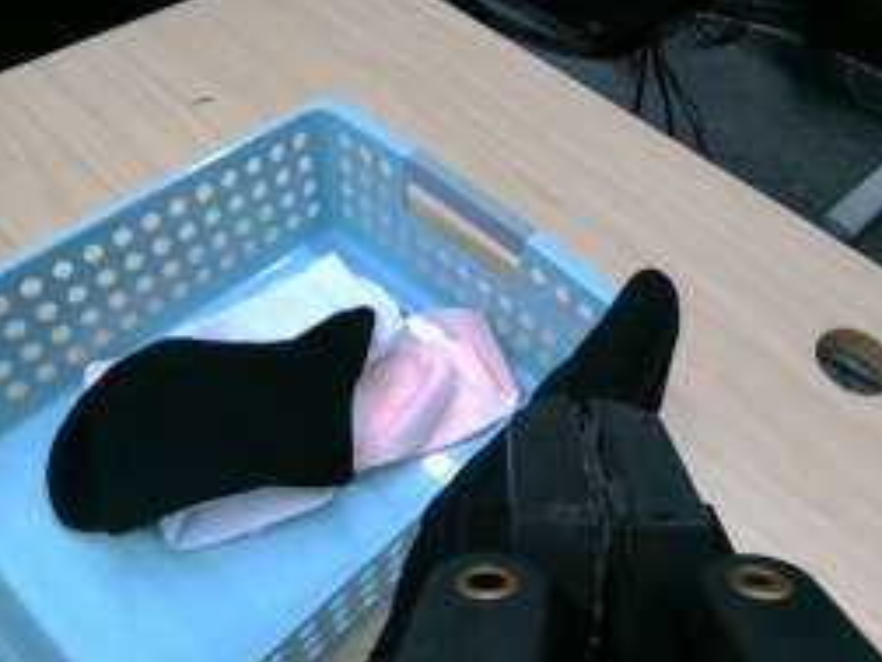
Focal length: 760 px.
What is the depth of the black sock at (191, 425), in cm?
34.5
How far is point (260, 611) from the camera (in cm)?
33.3
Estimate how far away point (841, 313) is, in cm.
46.4
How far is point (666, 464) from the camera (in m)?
0.089
